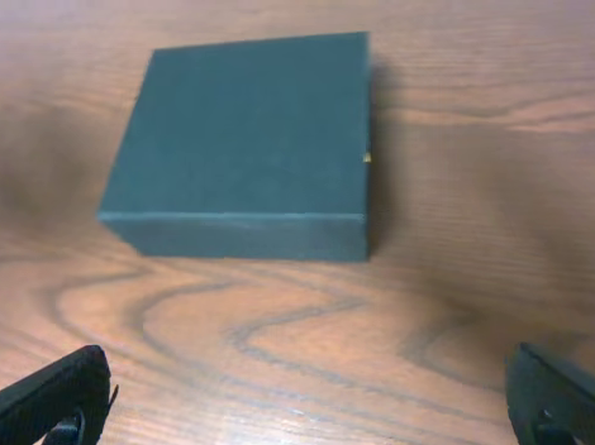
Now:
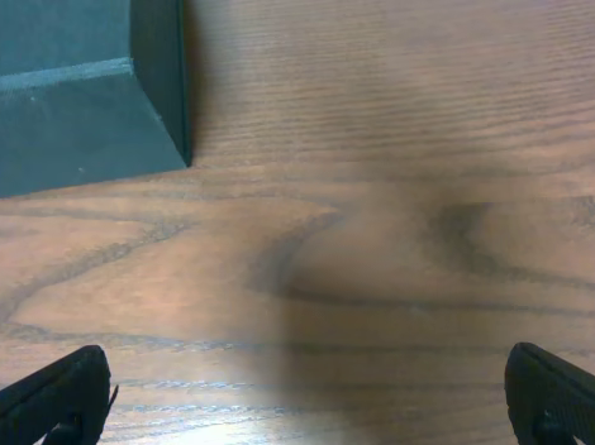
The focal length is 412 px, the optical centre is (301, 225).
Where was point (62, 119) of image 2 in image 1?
[309, 233]
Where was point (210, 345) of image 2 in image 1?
[370, 389]
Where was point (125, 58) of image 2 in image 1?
[362, 214]
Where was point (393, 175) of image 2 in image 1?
[514, 295]
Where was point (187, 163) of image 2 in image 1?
[367, 260]
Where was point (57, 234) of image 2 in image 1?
[275, 291]
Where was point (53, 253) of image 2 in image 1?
[272, 303]
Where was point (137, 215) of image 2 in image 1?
[328, 288]
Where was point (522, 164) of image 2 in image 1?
out of view
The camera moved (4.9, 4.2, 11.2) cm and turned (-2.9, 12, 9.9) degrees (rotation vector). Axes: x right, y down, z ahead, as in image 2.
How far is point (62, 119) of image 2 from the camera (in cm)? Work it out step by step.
Same point in image 1: (309, 233)
Lens distortion: small
With the camera's turn undone = (309, 233) rotated by (2.9, -12, -9.9) degrees = (222, 218)
Parallax in x = 222 − 62 = 160 px
Pixels from centre = 222 − 301 = -79 px
Depth = (focal length × move right − pixels from centre × move ahead) / parallax = (412 × 4.9 − (-79) × 11.2) / 160 = (2018.8 − (-884.8)) / 160 = 2903.6 / 160 = 18.1 cm
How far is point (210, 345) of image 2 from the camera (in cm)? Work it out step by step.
Same point in image 1: (370, 389)
Lens distortion: small
With the camera's turn undone = (370, 389) rotated by (2.9, -12, -9.9) degrees = (307, 356)
Parallax in x = 307 − 210 = 97 px
Pixels from centre = 307 − 301 = 6 px
Depth = (focal length × move right − pixels from centre × move ahead) / parallax = (412 × 4.9 − 6 × 11.2) / 97 = (2018.8 − 67.2) / 97 = 1951.6 / 97 = 20.1 cm
